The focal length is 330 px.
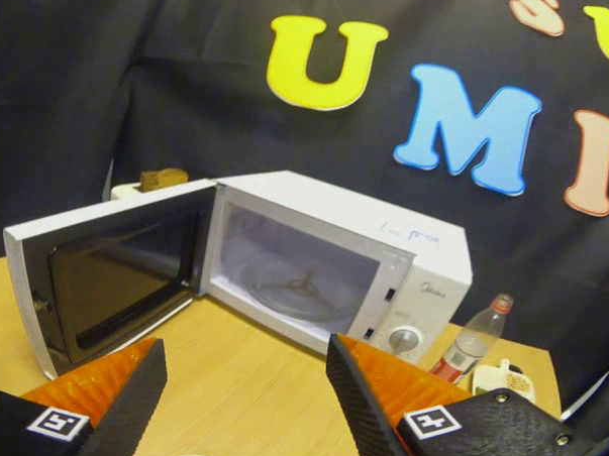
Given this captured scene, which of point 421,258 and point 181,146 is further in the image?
point 181,146

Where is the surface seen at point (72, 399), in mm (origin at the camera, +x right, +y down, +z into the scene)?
(-75, 70, 75)

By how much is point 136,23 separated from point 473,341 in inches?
55.01

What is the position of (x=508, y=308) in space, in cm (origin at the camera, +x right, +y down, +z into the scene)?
(30.5, 13.5, 39.6)

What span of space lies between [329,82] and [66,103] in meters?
0.962

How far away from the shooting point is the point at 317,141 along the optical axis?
850 mm

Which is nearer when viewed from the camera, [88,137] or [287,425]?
[287,425]

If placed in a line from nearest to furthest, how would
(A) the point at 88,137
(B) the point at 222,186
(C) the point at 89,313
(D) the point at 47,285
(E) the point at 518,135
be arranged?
1. (D) the point at 47,285
2. (C) the point at 89,313
3. (B) the point at 222,186
4. (E) the point at 518,135
5. (A) the point at 88,137

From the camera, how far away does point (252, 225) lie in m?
0.572

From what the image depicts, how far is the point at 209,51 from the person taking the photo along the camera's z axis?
0.855 meters

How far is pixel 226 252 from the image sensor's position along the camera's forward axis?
0.579 metres

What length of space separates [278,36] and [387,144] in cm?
47.3

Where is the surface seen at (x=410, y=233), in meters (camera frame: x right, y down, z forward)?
(0.170, 0.012, 0.497)

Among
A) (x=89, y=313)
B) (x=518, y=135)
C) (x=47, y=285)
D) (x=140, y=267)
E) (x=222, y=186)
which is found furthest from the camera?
(x=518, y=135)

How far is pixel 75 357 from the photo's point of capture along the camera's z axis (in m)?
0.278

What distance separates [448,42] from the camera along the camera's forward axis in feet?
2.200

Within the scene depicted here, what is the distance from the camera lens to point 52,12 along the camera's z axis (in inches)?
24.03

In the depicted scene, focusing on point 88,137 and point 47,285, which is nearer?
point 47,285

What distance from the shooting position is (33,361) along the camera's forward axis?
10.76 inches

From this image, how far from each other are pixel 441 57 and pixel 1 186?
57.69 inches

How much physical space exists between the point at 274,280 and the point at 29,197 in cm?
101.8

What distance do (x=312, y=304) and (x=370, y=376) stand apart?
1.462 feet

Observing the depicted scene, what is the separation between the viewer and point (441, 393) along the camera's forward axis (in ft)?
0.313
